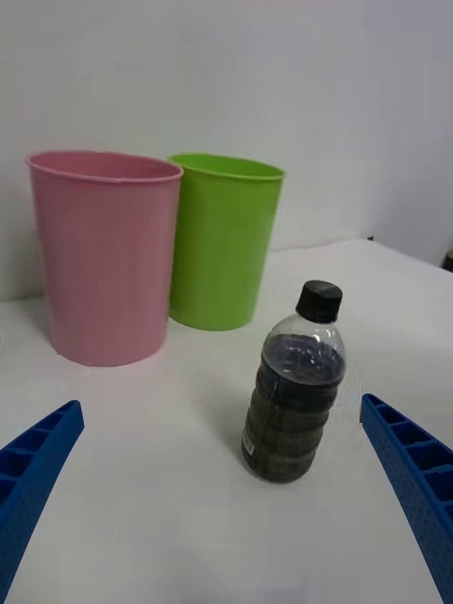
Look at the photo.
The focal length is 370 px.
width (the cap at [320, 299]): 3 cm.
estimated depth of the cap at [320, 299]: 27 cm.
